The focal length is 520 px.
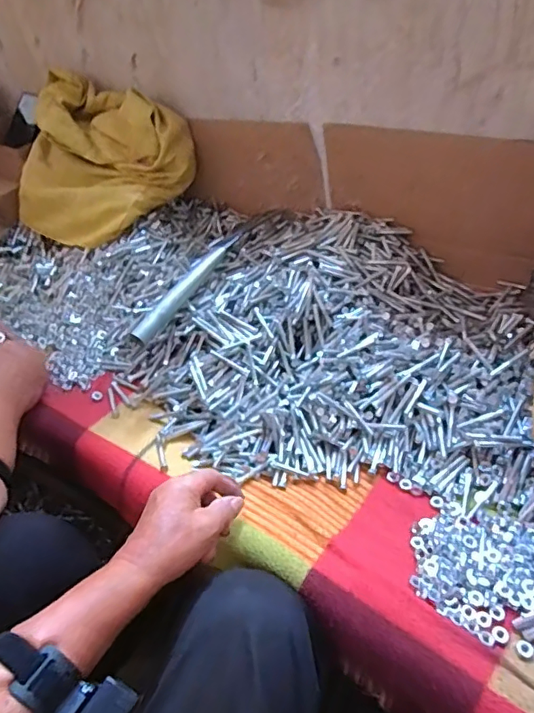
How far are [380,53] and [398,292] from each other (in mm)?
287

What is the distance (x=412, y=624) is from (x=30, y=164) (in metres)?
0.948

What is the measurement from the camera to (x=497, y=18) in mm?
531

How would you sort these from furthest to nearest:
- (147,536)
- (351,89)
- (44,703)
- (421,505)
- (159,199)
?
(159,199) > (351,89) > (421,505) > (147,536) > (44,703)

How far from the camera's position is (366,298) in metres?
0.680

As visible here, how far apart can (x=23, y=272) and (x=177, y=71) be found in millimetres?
438

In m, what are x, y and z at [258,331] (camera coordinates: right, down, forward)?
(-0.011, -0.031, 0.674)

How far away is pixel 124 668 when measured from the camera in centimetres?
68.6

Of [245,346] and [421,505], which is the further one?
[245,346]

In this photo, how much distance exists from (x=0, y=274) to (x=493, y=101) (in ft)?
2.809

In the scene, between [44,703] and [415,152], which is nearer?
[44,703]

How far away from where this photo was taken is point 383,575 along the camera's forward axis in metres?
0.497

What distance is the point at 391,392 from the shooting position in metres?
0.605

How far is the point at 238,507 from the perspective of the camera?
52.4 centimetres

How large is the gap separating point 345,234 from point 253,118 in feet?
0.731

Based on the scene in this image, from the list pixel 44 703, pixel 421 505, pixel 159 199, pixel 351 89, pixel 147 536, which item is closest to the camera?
pixel 44 703

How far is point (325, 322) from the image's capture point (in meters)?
0.674

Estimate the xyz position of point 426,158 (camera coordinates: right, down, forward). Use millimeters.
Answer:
(211, -260, 686)

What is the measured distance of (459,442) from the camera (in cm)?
56.5

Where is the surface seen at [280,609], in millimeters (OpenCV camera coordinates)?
(12, 227, 455)

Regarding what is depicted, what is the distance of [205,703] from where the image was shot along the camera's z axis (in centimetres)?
40.2

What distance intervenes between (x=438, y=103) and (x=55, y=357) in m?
0.631

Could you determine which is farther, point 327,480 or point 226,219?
point 226,219
